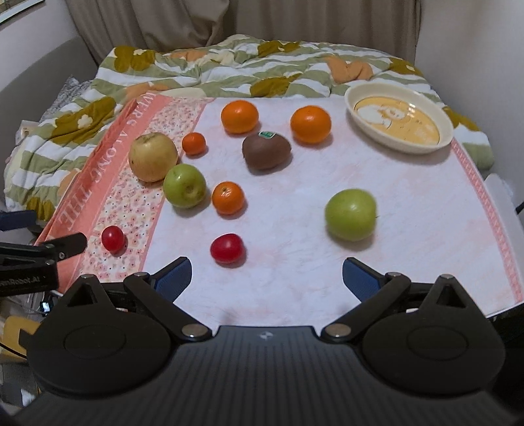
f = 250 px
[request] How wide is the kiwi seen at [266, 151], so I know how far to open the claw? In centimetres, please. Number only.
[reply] 6.2
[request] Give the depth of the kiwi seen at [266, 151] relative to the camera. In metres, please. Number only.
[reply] 0.299
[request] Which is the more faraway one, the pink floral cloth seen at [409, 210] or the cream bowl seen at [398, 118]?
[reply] cream bowl
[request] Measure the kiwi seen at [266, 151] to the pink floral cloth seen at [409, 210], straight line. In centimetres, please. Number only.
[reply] 19.4
